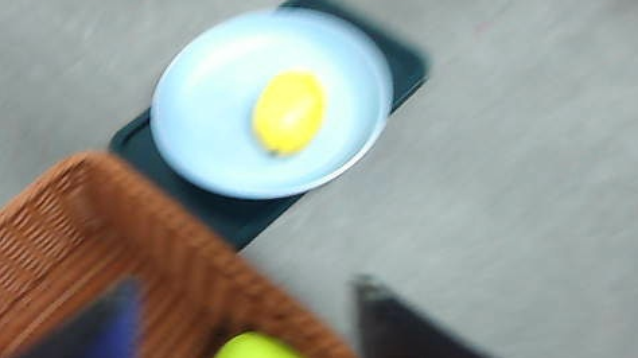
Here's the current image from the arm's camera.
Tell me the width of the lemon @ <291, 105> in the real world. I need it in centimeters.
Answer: I'd say 5.4cm.
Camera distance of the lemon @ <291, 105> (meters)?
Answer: 0.489m or so.
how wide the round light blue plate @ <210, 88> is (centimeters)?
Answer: 20.9cm wide.
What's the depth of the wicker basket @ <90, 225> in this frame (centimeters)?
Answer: 49.7cm, roughly.
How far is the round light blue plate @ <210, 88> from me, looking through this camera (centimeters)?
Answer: It's about 56.5cm away.
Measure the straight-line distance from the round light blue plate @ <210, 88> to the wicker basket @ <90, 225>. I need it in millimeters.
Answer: About 167mm, straight-line.
